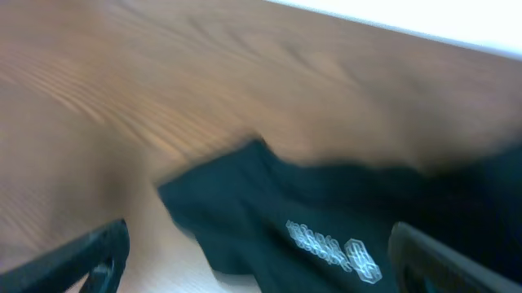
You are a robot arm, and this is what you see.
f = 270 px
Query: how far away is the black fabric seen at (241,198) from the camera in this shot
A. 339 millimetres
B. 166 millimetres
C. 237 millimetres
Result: A. 339 millimetres
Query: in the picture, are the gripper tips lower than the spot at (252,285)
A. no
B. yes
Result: A. no
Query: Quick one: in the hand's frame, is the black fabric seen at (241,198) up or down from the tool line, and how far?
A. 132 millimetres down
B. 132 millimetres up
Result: A. 132 millimetres down
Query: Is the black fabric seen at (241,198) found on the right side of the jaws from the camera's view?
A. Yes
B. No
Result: B. No
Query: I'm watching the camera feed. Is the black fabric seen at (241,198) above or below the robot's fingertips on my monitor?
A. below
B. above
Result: B. above
